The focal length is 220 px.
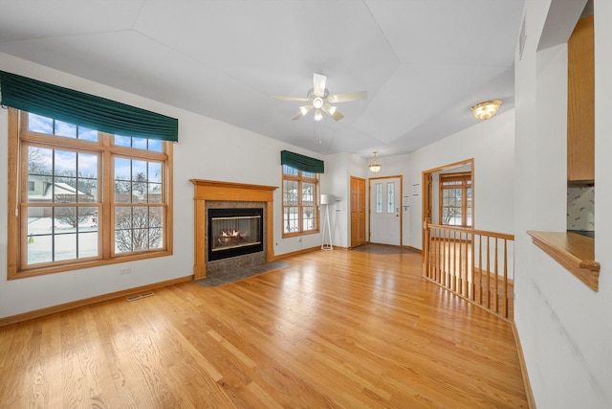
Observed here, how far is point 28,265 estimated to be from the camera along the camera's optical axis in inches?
99.0

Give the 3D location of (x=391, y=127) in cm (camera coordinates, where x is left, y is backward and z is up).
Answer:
(-173, -453, 154)

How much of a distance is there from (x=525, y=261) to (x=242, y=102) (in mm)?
3904

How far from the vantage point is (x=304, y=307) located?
2699 mm

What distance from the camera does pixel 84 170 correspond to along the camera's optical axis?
2.88m

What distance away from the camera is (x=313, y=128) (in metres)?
4.80

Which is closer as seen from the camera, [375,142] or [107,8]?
[107,8]

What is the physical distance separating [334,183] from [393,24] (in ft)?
15.0

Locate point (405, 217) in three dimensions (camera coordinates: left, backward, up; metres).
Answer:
(-2.89, -6.49, -0.39)

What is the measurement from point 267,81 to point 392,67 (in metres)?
1.63

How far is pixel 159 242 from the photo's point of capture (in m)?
3.51

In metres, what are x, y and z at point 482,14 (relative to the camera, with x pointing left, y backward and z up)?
(-1.54, -1.96, 1.65)

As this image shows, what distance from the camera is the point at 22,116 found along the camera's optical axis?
2.47 meters

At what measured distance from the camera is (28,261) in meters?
2.52

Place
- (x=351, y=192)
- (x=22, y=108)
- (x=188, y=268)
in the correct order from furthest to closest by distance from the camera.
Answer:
(x=351, y=192) → (x=188, y=268) → (x=22, y=108)

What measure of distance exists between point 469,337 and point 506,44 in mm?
2835

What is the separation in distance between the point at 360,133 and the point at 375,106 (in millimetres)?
1187

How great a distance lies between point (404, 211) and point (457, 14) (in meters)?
5.15

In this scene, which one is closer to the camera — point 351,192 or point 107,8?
point 107,8

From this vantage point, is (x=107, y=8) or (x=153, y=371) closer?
(x=153, y=371)

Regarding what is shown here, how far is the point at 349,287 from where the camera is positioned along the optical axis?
3330 mm

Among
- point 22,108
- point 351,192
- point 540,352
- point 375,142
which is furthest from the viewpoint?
point 351,192

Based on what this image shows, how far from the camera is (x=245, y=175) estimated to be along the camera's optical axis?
4555mm
